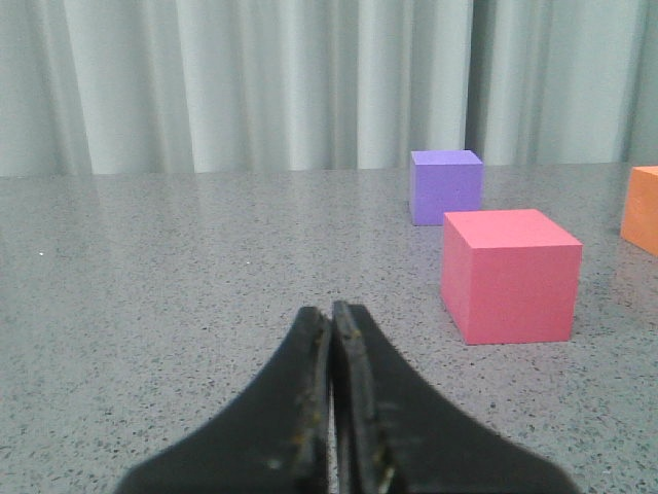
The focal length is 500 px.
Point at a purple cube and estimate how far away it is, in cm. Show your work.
Pixel: (446, 177)
Opposite edges: (410, 187), (481, 187)
Apparent span = 481 - 410 = 71 px
True span ≈ 6.4 cm
Distance = focal length · true span / apparent span = 500 · 6.4 / 71 = 45.1 cm
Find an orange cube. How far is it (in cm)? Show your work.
Pixel: (641, 215)
Opposite edges: (639, 167), (639, 246)
Apparent span = 246 - 167 = 79 px
True span ≈ 6.4 cm
Distance = focal length · true span / apparent span = 500 · 6.4 / 79 = 40.5 cm
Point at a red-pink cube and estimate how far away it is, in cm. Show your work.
Pixel: (510, 261)
Opposite edges: (441, 276), (578, 276)
Apparent span = 578 - 441 = 137 px
True span ≈ 8.2 cm
Distance = focal length · true span / apparent span = 500 · 8.2 / 137 = 29.9 cm
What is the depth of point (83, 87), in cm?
66.3
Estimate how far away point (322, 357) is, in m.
0.098
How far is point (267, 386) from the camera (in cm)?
8.2
